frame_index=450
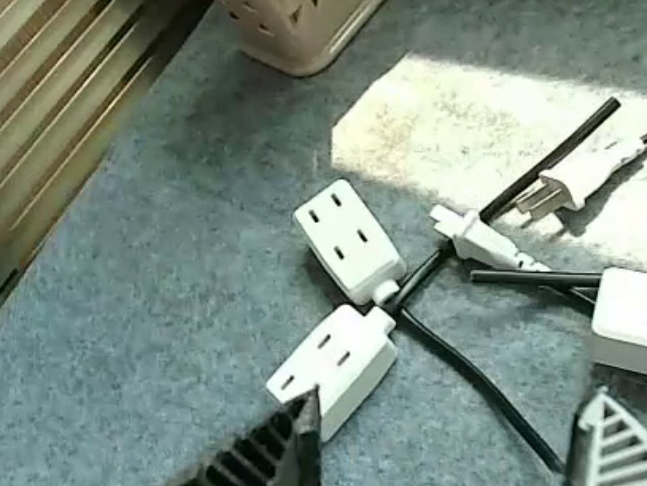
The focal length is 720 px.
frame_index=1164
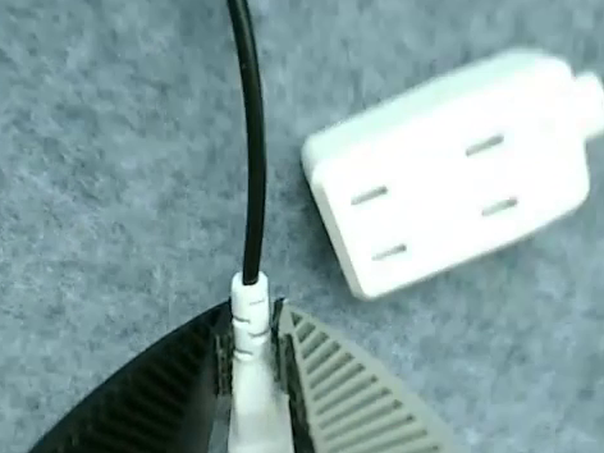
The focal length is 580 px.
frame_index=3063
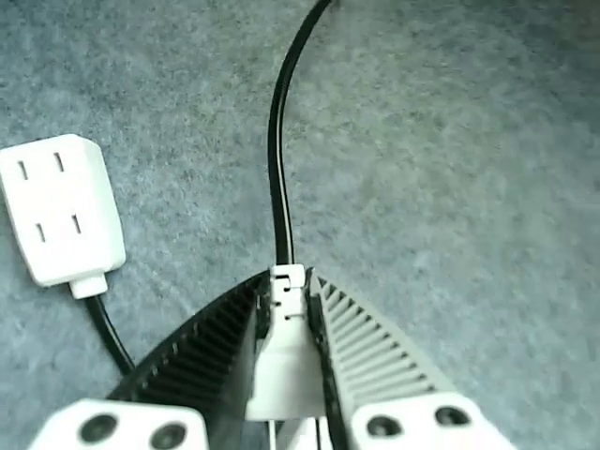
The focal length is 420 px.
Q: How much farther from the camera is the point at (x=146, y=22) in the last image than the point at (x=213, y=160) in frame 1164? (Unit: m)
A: 0.049 meters
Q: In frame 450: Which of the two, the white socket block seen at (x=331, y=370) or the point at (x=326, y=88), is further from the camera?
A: the point at (x=326, y=88)
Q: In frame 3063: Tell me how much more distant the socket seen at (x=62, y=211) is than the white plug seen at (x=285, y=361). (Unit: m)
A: 0.027 meters
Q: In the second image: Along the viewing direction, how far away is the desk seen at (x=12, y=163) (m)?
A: 0.119 meters
